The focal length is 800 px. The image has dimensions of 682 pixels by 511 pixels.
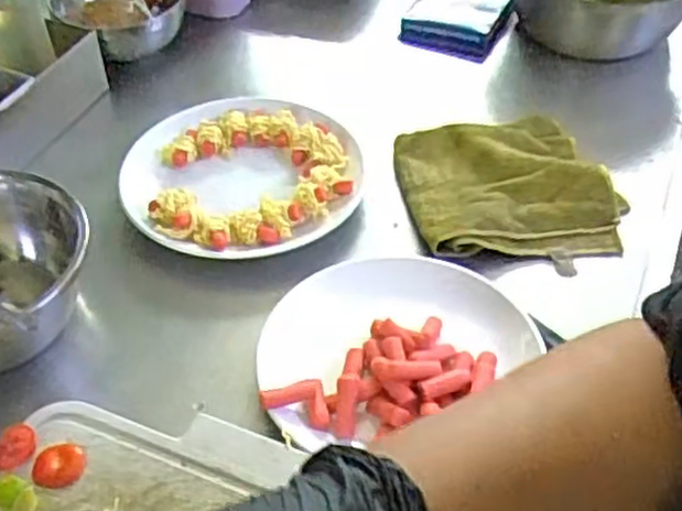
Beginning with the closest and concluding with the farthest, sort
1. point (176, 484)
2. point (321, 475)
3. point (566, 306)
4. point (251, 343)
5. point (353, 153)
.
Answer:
point (321, 475)
point (176, 484)
point (251, 343)
point (566, 306)
point (353, 153)

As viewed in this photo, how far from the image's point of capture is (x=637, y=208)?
81.8 centimetres

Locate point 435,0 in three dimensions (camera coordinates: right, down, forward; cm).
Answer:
(13.1, -35.7, 115.1)

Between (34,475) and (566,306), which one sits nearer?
(34,475)

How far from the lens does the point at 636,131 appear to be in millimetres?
1159

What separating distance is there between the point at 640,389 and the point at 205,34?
2.909 feet

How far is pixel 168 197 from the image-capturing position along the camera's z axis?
0.817 m

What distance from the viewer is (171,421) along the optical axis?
26.15 inches

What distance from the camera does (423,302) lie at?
73.2 cm

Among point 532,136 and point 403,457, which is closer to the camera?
point 403,457

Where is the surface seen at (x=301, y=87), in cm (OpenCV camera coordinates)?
(-5.8, -24.3, 117.1)

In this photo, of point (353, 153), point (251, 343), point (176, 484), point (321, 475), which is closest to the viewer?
point (321, 475)

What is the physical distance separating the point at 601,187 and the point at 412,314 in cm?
24.9

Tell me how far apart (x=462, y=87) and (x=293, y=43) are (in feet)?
0.790

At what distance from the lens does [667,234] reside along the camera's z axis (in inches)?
31.65

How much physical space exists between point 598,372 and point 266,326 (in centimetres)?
38.4

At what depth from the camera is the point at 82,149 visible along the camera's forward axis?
0.997 metres

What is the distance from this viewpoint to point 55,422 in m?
0.626

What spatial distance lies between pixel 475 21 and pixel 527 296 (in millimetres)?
493

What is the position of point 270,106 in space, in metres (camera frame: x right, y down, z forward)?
(-0.083, -0.175, 0.943)

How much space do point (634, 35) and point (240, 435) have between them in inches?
28.98

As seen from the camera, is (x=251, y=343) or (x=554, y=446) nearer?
(x=554, y=446)

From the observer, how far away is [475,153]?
86.9 centimetres
